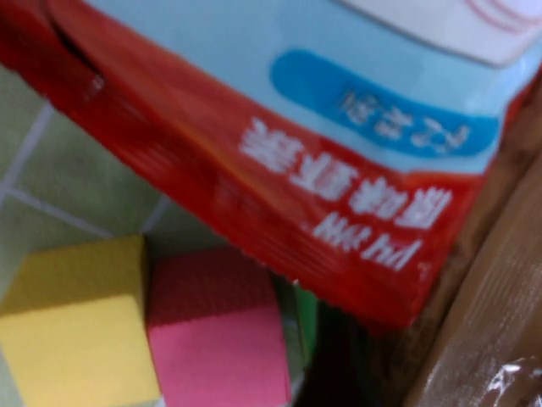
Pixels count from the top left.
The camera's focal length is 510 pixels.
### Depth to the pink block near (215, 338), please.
0.139 metres.

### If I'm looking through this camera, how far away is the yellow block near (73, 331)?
0.132 metres.

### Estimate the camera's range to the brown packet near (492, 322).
0.090 metres.

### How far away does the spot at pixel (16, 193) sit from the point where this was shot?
0.149 metres.

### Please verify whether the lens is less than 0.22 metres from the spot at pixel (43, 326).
Yes.

